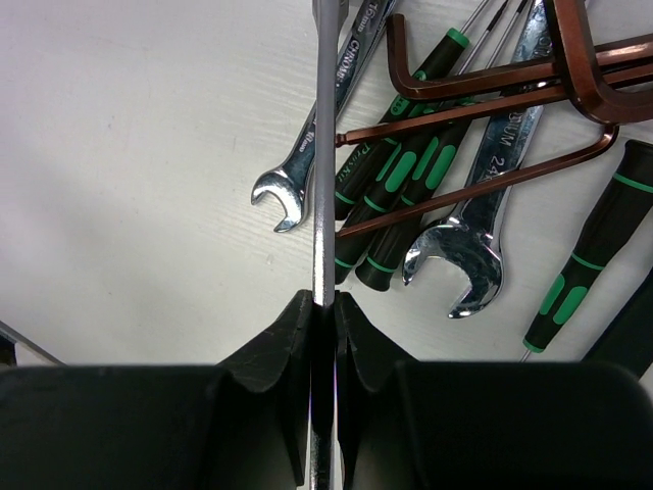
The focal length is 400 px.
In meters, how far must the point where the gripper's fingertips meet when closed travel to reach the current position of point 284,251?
0.091

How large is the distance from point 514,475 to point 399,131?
158 millimetres

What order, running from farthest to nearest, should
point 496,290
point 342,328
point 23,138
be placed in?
point 23,138, point 496,290, point 342,328

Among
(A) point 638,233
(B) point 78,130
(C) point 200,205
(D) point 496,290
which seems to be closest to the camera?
(A) point 638,233

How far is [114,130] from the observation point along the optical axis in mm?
266

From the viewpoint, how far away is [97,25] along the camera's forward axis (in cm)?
24.3

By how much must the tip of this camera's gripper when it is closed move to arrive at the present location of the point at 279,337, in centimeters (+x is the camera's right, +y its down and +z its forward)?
(-1.1, 0.2, -5.2)

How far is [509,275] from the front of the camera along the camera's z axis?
0.604ft

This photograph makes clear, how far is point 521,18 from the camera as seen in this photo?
0.495 ft

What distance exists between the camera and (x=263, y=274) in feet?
0.815

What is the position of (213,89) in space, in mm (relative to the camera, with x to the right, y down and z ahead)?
(-60, -85, 222)

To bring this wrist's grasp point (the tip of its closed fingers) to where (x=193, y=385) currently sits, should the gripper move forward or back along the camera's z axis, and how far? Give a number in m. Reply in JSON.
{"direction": "back", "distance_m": 0.114}

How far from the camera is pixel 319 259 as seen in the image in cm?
13.1

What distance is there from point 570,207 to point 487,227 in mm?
33

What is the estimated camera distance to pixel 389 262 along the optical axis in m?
0.195

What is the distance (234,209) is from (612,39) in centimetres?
19.4

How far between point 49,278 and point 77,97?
0.586ft

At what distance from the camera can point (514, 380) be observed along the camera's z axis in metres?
0.032

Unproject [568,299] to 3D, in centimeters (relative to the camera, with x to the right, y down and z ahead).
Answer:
(10.3, 2.4, 16.7)

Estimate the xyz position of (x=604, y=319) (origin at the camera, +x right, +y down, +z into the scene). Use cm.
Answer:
(12.2, 3.3, 17.2)

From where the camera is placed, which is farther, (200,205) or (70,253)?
(70,253)

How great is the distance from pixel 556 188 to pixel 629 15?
0.063 m

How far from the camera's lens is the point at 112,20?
0.237m

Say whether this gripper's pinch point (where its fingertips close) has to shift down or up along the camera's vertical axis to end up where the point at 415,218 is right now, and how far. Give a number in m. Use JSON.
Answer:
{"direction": "up", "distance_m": 0.032}

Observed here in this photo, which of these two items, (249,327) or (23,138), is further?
(23,138)

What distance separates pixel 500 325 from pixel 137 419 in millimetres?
193

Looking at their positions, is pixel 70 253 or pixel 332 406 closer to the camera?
pixel 332 406
